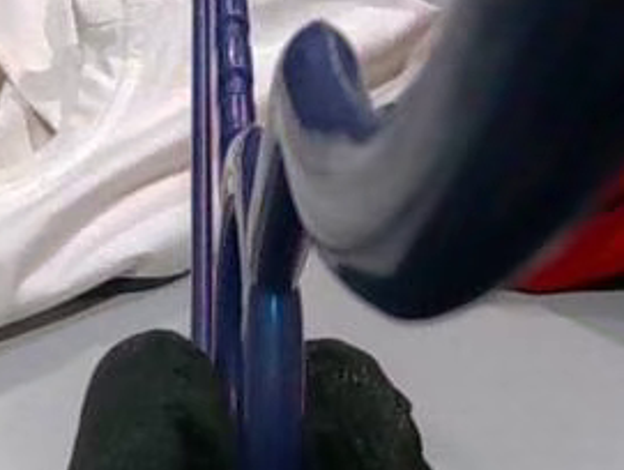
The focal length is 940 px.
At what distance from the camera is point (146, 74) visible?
1.142 ft

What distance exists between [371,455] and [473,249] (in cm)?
2.1

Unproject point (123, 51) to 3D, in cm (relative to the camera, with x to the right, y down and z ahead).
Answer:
(-7.2, -6.8, 35.5)

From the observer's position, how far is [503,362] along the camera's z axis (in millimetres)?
288

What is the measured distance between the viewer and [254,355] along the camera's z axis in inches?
2.77

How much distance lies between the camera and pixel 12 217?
28.8 cm

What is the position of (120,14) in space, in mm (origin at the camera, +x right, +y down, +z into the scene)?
(-74, -83, 362)

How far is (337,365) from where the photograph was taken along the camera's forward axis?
0.079 meters

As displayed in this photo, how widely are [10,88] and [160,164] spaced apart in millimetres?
97

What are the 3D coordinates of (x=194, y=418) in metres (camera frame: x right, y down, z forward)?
(-0.009, 0.014, 0.070)

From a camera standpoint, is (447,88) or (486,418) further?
(486,418)

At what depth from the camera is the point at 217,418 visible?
72mm

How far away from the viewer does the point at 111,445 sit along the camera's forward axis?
68 millimetres

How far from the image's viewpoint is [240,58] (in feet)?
0.459

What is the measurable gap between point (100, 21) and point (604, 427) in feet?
0.749

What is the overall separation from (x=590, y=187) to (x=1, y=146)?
1.091 feet

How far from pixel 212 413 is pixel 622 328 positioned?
25.4 cm

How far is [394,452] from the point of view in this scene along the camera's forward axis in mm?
70

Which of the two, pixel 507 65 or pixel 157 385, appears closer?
pixel 507 65

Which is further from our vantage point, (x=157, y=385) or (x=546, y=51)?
(x=157, y=385)

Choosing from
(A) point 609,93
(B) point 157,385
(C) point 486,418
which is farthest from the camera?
(C) point 486,418

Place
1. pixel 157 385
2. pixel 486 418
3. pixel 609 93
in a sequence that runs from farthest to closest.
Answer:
pixel 486 418
pixel 157 385
pixel 609 93
